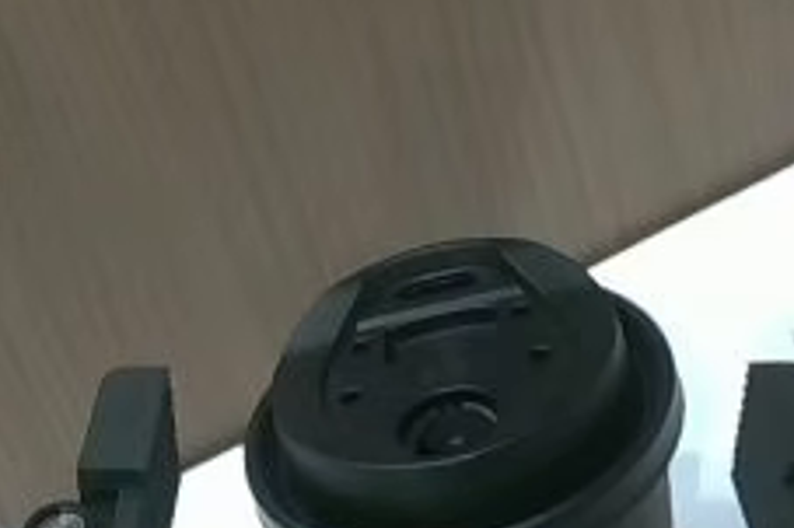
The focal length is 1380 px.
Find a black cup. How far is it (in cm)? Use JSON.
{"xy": [470, 414], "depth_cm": 25.9}
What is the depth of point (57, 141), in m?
0.401
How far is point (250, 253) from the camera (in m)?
0.437
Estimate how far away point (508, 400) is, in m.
0.258
